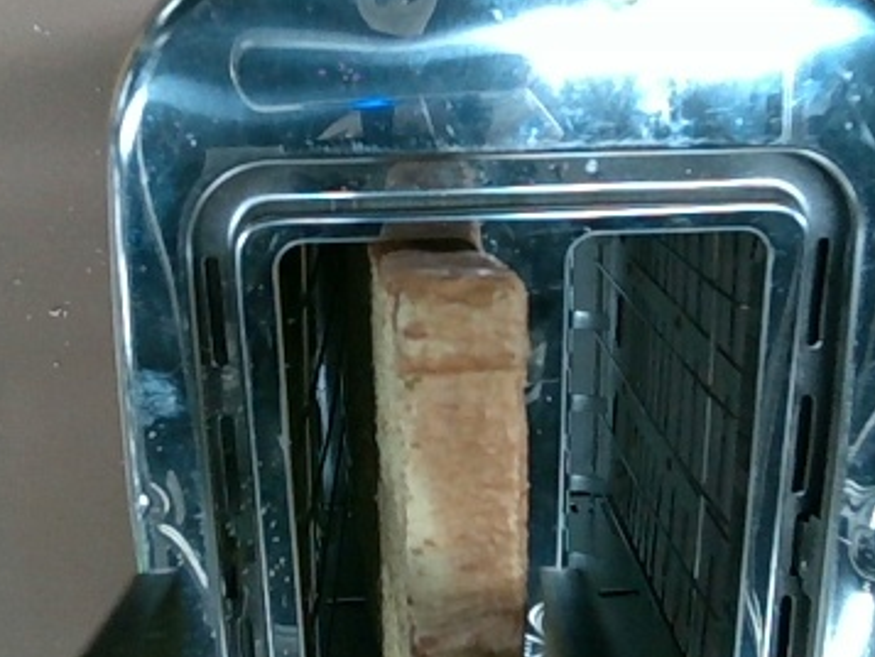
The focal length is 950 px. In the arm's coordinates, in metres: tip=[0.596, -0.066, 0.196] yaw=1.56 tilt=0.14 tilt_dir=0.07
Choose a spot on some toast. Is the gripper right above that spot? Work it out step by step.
Toast: at (452, 459)
Where the gripper would land: (372, 416)
Gap right in the picture ~ 0.016 m
Gap up in the picture ~ 0.040 m (measured in the arm's xy plane; from this camera angle, the point appears below the landing spot)
Picture right, in the arm's axes = (cos(yaw), sin(yaw)) = (cos(1.56), sin(1.56)) = (0.011, 1.000)
Picture up, in the arm's axes = (-sin(yaw), cos(yaw)) = (-1.000, 0.011)
Move = gap right * picture right + gap up * picture up = 0.016 * (0.011, 1.000) + 0.040 * (-1.000, 0.011) = (-0.040, 0.016) m
Target = tip + move = (0.596, -0.066) + (-0.040, 0.016) = (0.556, -0.050) m
Length of the move = sqrt((-0.040)**2 + 0.016**2) = 0.043 m
Lined up (within 0.02 m)? 0.043 >= 0.02, so no
